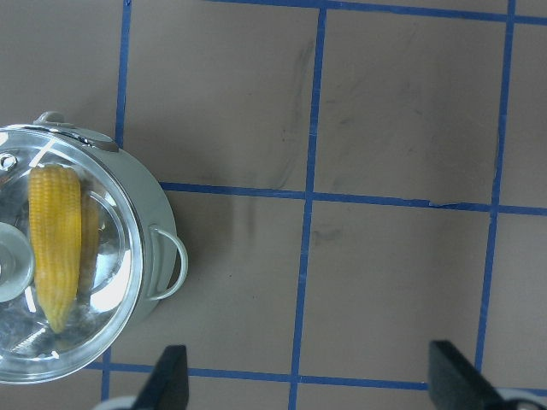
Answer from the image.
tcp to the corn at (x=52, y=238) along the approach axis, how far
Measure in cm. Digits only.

23.9

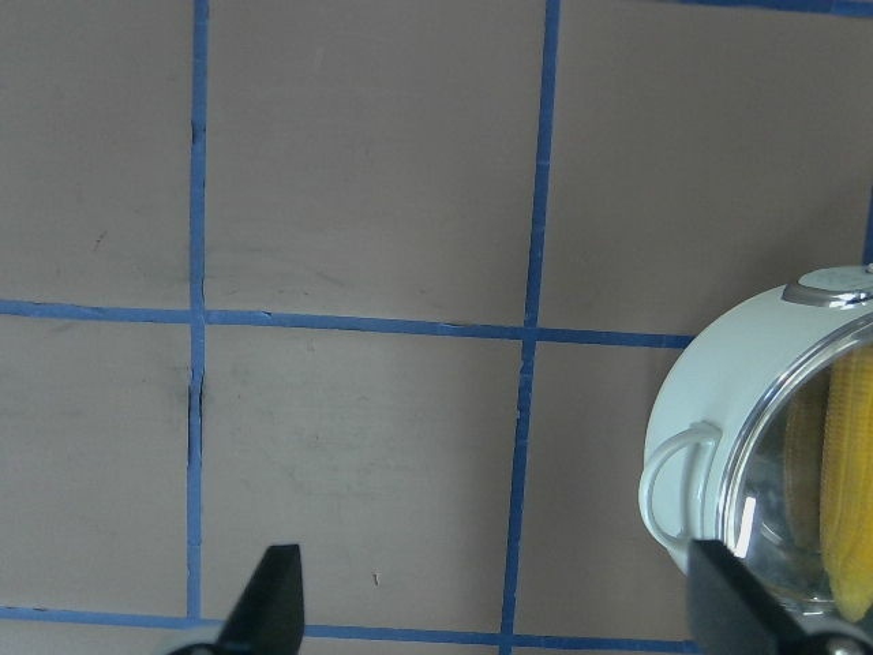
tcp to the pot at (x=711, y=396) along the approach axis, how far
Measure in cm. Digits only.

20.7

